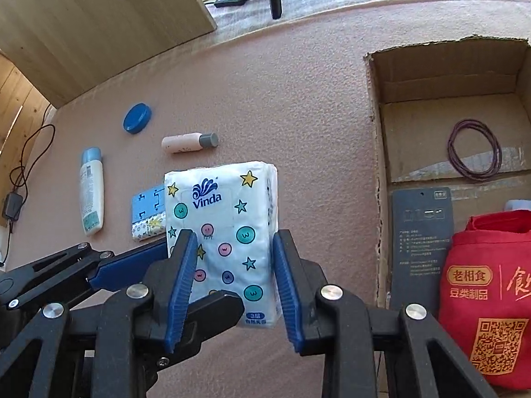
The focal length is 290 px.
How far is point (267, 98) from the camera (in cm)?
31.4
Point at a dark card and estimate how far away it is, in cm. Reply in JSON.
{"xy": [419, 241], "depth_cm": 17.2}
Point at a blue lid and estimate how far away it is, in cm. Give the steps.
Location: (138, 118)
Endpoints: (127, 133), (146, 104)
Span in the image = √((146 − 127)² + (133 − 104)²) = 35 px
Real span ≈ 5.3 cm
Depth = focal length × real span ÷ span in the image = 290 × 5.3 ÷ 35 = 43.9 cm
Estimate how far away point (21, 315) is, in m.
0.097
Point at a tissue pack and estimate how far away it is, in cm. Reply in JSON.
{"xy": [228, 237], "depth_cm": 11.9}
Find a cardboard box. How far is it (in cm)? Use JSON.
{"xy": [449, 75], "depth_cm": 18.4}
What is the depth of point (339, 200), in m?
0.226
